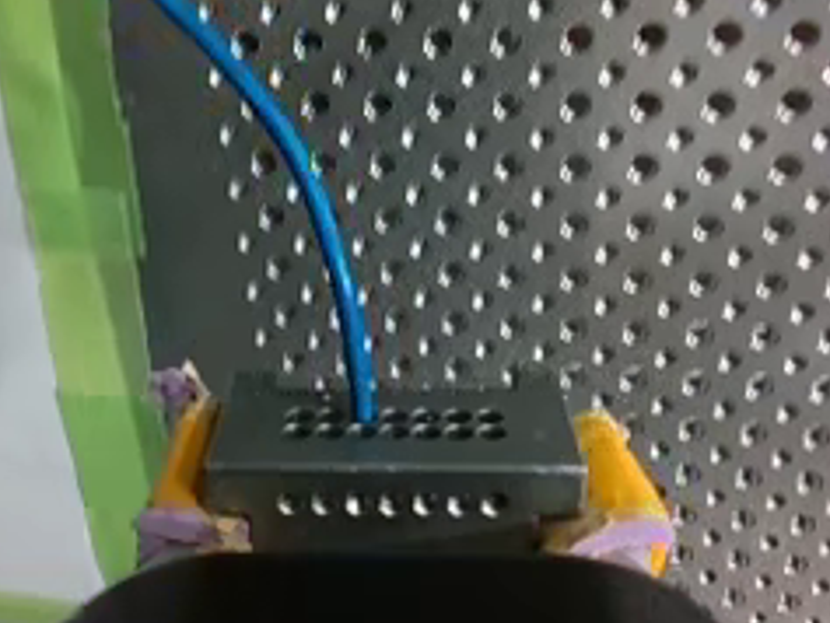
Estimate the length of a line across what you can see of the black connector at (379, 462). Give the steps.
Actual size ≈ 4.2 cm
Edges: (208, 462), (579, 462)
Apparent size = 579 - 208 = 371 px
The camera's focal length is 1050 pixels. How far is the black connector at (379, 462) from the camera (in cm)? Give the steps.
Distance = focal length · actual size / apparent size = 1050 · 4.2 / 371 = 11.9 cm
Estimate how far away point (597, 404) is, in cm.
36.6
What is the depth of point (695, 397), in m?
0.356
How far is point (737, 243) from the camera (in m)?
0.324
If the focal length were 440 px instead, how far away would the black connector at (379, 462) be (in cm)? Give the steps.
Distance = focal length · actual size / apparent size = 440 · 4.2 / 371 = 5.0 cm
